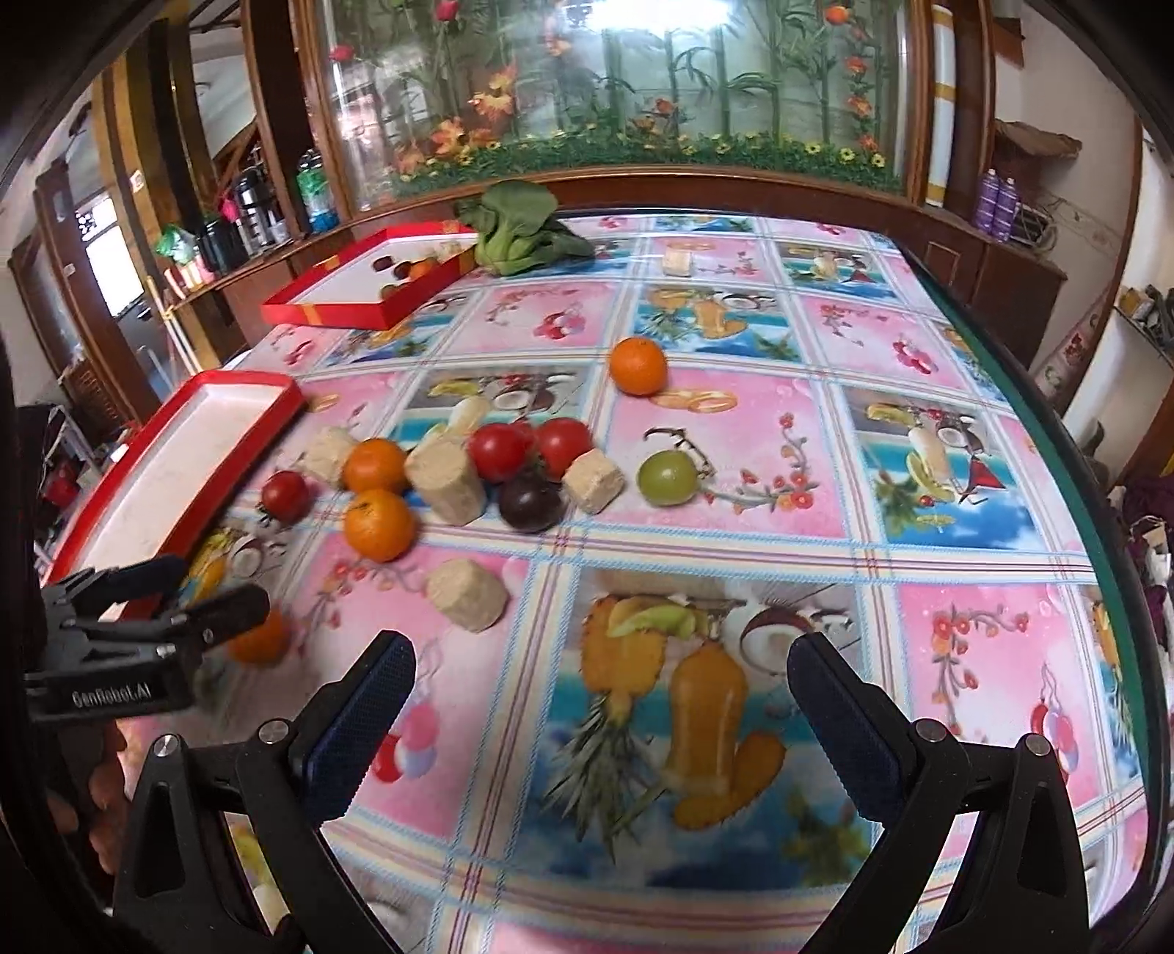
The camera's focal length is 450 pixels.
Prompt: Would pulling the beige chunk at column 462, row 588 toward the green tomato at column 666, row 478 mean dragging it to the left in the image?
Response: no

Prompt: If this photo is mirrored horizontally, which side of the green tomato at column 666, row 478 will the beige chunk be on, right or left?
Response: right

